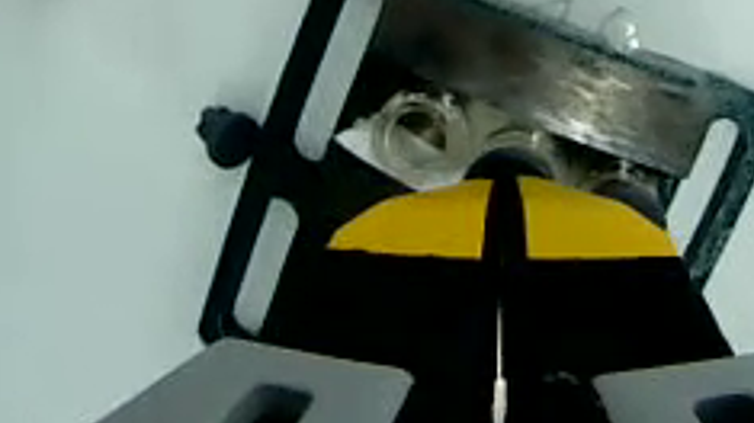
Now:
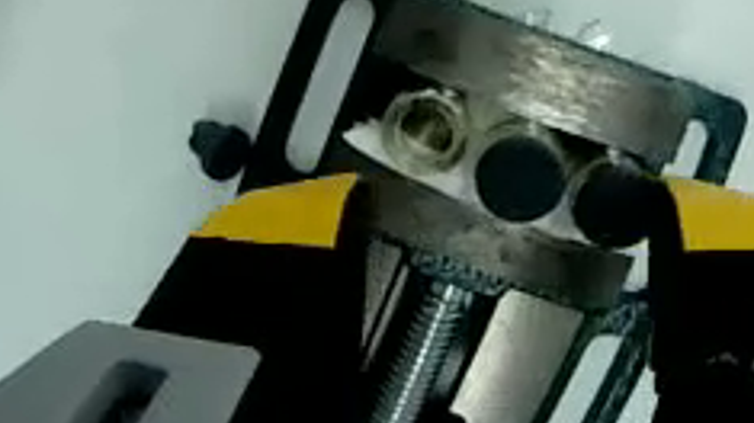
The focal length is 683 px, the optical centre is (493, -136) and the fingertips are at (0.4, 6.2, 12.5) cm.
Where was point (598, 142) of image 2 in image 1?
[607, 153]
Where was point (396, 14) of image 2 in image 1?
[395, 8]
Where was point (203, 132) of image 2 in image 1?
[212, 119]
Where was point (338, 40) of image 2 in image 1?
[347, 26]
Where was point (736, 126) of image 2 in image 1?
out of view
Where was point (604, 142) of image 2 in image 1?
[614, 153]
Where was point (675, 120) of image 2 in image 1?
[691, 127]
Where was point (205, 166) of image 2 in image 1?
[212, 154]
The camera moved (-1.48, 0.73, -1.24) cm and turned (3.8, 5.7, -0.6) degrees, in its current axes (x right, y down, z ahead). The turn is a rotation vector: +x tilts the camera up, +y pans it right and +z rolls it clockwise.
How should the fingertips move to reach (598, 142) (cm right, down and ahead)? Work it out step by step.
Match in image 1: (607, 153)
Lens distortion: significant, but it mostly cancels in the depth
Corrected for the turn = (607, 153) rotated by (-3.8, -5.7, 0.6) degrees = (537, 205)
Shift in y = 205 − 142 = 63 px
Pixels from centre = 205 − (-136) = 341 px
Depth = (focal length × move down − pixels from centre × move ahead) / shift = (683 × 0.73 − 341 × (-1.24)) / 63 = (498.59 − (-422.84)) / 63 = 921.43 / 63 = 14.6 cm
Right of the camera ≈ 2.4 cm
Down from the camera ≈ 6.4 cm
From the fingertips = (right, down, depth) − fingertips = (2.4, 6.4, 14.6) − (0.4, 6.2, 12.5) = (2.0, 0.2, 2.1) cm
Would closing now pinch that exact spot? no
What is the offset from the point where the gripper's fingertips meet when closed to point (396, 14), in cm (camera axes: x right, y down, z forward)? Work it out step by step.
Match in image 1: (395, 8)
Lens distortion: small
Corrected for the turn = (395, 8) rotated by (-3.8, -5.7, 0.6) degrees = (320, 58)
Shift in x = 320 − 396 = -76 px
Pixels from centre = 320 − 493 = -173 px
Depth = (focal length × move right − pixels from centre × move ahead) / shift = (683 × (-1.48) − (-173) × (-1.24)) / (-76) = (-1010.84 − 214.52) / (-76) = -1225.36 / (-76) = 16.1 cm
Right of the camera = (x − centre x) × depth / focal length = (396 − 493) × 16.1 / 683 = -2.3 cm
Down from the camera = (y − centre y) × depth / focal length = (14 − (-136)) × 16.1 / 683 = 3.5 cm
From the fingertips = (right, down, depth) − fingertips = (-2.3, 3.5, 16.1) − (0.4, 6.2, 12.5) = (-2.7, -2.7, 3.6) cm
Would closing now pinch that exact spot? no
